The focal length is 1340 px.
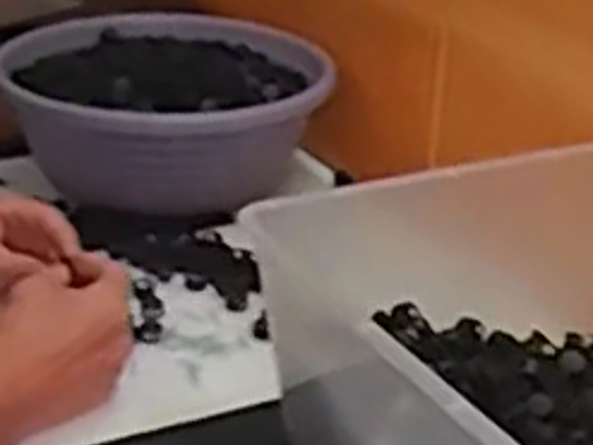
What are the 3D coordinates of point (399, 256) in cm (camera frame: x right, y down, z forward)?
(6.1, 2.0, 79.6)

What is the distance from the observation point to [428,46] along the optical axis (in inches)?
41.98

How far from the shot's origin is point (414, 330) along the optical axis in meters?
0.818

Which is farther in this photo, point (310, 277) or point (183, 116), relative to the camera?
point (183, 116)

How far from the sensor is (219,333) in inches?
37.43

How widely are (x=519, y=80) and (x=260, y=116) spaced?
0.669ft

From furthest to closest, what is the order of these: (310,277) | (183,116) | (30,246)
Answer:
(183,116), (30,246), (310,277)

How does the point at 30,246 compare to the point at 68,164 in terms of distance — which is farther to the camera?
the point at 68,164

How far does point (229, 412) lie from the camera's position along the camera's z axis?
0.830m

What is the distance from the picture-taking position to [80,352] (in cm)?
79.9

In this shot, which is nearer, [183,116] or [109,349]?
[109,349]

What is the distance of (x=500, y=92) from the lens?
1069mm

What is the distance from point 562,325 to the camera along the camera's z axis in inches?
34.44

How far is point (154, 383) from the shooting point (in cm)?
83.4

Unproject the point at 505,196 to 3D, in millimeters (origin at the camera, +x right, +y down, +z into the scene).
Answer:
(126, -16, 820)

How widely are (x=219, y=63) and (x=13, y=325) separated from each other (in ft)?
1.501

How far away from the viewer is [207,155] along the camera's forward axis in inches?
41.67

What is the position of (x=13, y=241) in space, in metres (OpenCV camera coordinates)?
(-0.194, 0.013, 0.908)

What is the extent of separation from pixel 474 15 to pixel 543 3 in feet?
0.170

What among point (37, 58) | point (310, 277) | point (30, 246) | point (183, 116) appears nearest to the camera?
point (310, 277)

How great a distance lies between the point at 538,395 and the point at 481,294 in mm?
83

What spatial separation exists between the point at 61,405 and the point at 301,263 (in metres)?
0.172

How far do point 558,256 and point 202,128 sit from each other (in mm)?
319
